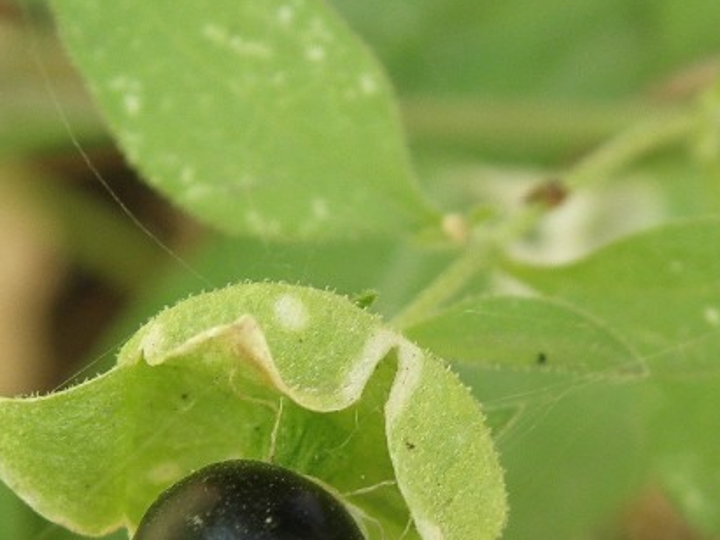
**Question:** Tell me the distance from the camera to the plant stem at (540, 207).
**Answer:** About 89 mm.

